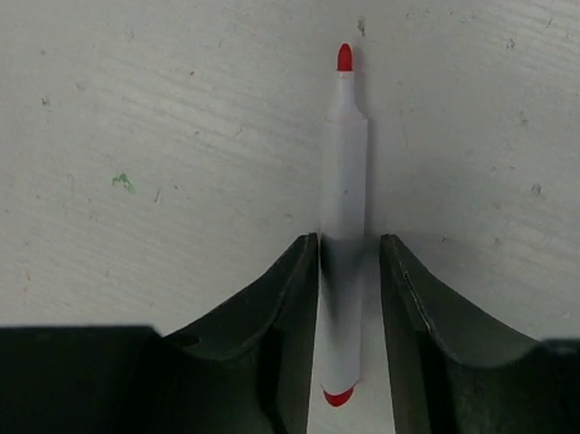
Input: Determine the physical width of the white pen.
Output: 1.3 cm
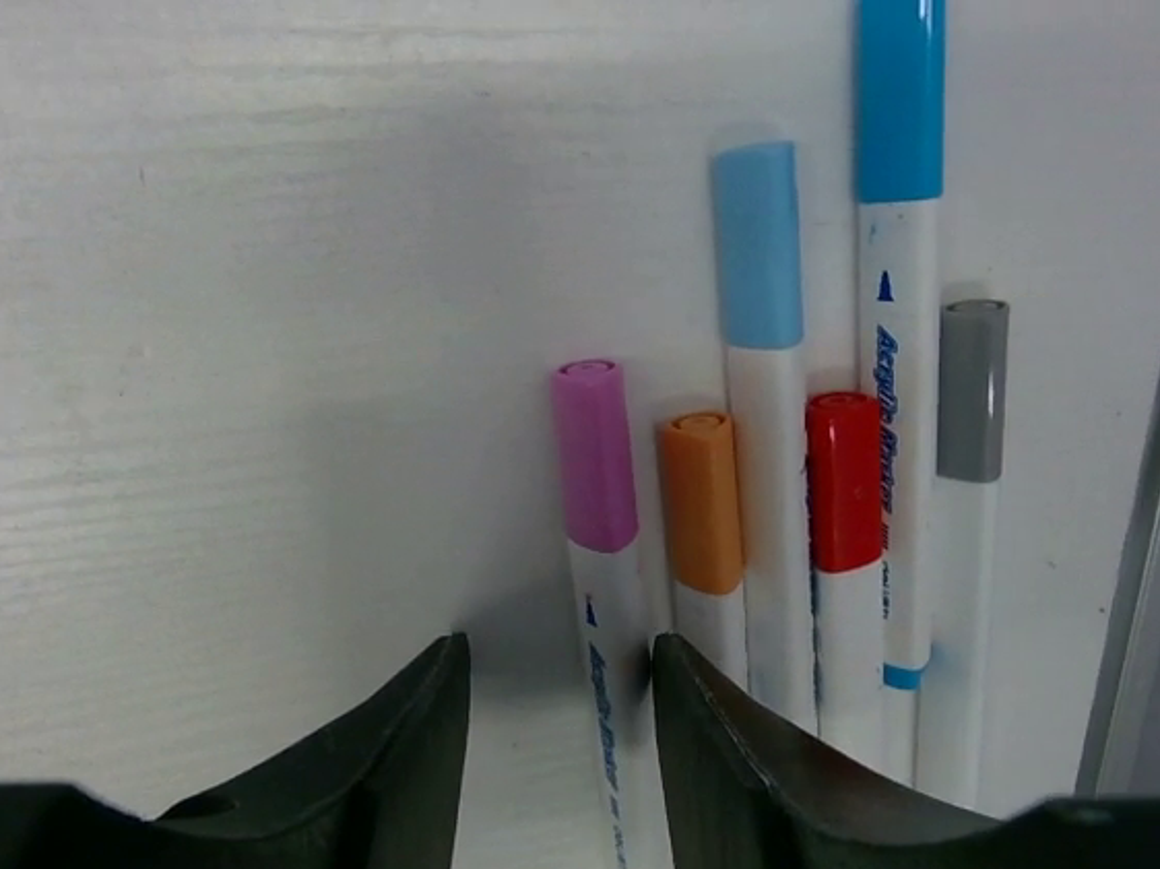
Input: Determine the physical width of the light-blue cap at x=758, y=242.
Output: 1.2 cm
